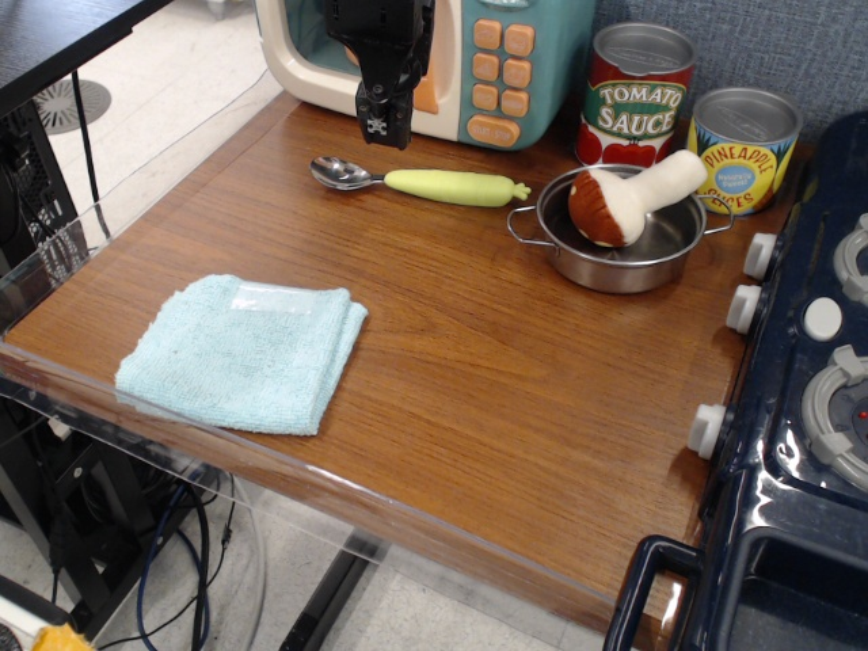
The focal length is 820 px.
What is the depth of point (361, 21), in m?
0.43
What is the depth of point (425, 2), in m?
0.47
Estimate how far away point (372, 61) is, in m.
0.43
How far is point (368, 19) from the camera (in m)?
0.43
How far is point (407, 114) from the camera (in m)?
0.45
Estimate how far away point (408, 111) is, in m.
0.45
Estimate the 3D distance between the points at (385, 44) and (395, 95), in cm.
2.7
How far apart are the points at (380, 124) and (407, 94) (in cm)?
2.2
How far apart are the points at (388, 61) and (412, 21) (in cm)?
2.5
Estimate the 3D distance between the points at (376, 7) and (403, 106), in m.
0.05
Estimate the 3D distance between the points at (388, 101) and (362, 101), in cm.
1.5
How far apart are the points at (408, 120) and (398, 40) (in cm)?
4.4
